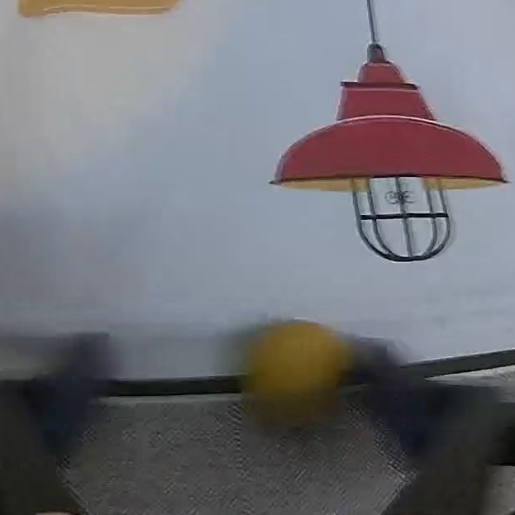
Tell me the distance between the camera and the small yellow round fruit. The small yellow round fruit sits about 151 mm away.
teleop here, will the small yellow round fruit fit between the pads at 15 mm open? (Y/N) N
